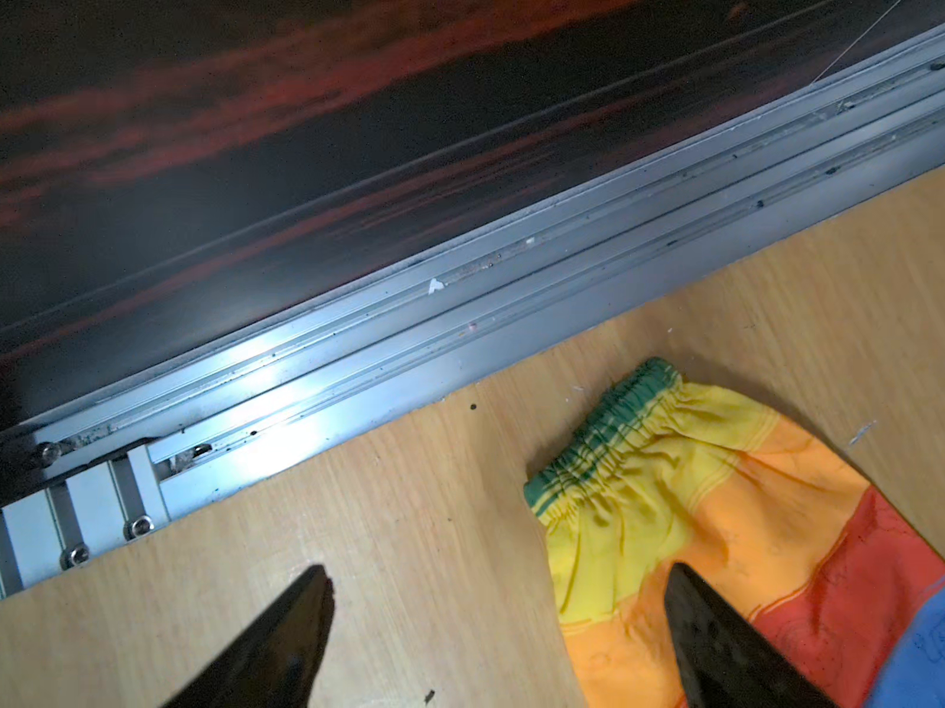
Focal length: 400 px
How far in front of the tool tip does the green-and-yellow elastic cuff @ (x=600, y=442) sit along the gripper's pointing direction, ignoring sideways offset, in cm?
9 cm
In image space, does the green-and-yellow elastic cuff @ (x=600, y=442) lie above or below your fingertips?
Above
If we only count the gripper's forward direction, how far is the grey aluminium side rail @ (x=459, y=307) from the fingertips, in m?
0.14 m
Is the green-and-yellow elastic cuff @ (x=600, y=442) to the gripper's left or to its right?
Right
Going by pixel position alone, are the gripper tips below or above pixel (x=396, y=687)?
Above
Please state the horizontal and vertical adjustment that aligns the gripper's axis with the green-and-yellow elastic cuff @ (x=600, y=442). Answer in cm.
Right 6 cm and down 3 cm
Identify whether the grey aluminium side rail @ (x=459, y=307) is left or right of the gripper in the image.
Left
